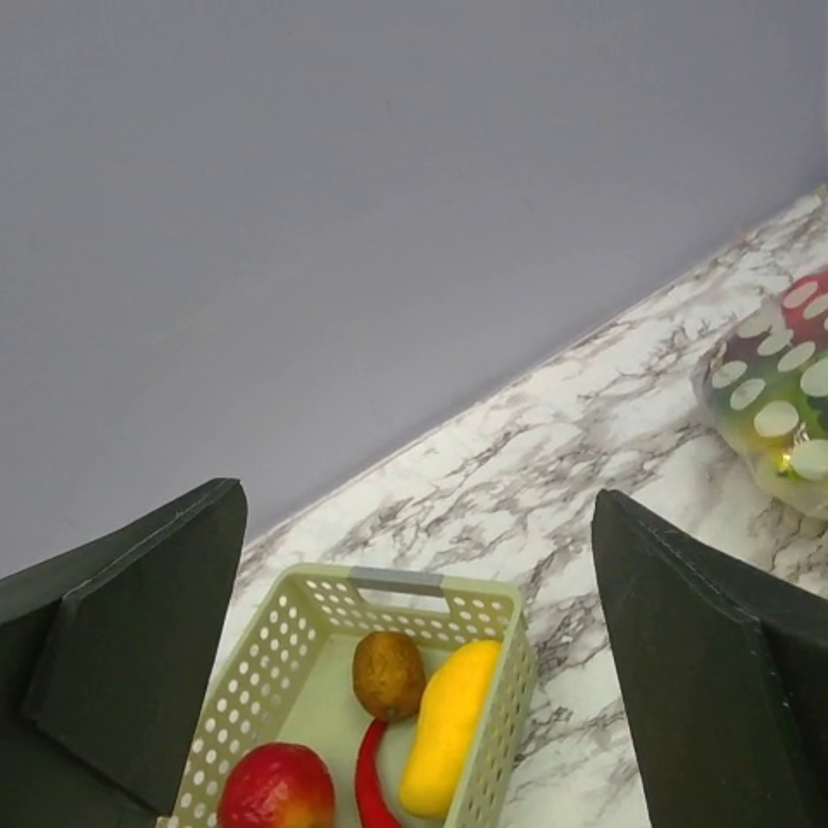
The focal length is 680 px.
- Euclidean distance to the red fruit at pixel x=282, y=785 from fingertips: 35.2 cm
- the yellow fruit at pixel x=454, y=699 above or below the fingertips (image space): below
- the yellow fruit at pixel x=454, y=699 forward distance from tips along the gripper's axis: 6.0 cm
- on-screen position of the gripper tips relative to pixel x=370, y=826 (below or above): above
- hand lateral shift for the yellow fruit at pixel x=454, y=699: 1.5 cm right
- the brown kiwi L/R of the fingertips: left
